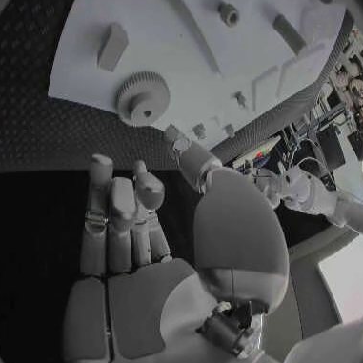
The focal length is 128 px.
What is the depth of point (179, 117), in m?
0.192
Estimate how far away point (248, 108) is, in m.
0.235
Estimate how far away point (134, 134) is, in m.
0.191
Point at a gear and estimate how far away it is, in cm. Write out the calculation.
Position in the image: (142, 98)
Edge pixels: (142, 72), (142, 126)
Size in pixels = 126 - 72 = 54 px
Physical size ≈ 4.8 cm
Depth = focal length · physical size / size in pixels = 128 · 4.8 / 54 = 11.4 cm
